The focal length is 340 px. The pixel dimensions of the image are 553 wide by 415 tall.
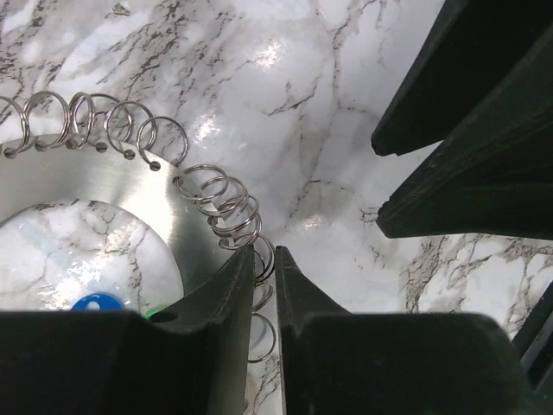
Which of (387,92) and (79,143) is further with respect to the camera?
(387,92)

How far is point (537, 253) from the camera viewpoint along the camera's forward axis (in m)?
0.206

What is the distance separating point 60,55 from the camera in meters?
0.141

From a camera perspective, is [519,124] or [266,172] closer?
[519,124]

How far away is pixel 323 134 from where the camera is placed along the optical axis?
0.170m

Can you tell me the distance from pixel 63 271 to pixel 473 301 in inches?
8.41

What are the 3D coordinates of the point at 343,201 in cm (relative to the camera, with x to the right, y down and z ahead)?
(3.3, -0.5, 17.4)

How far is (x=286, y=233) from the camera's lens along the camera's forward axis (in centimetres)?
16.7

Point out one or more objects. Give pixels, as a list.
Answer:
- keyring [140,105]

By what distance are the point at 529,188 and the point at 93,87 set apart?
0.535 feet

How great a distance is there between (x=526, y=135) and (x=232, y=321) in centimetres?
7.5

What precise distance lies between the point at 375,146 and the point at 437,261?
9.1cm

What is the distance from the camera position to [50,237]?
0.142 metres

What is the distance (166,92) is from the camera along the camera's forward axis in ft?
0.498

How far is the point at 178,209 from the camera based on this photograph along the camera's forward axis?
0.155 metres

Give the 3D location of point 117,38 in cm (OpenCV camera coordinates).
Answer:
(-7.1, -7.6, 14.6)

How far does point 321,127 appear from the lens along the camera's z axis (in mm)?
170

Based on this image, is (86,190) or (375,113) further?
(375,113)
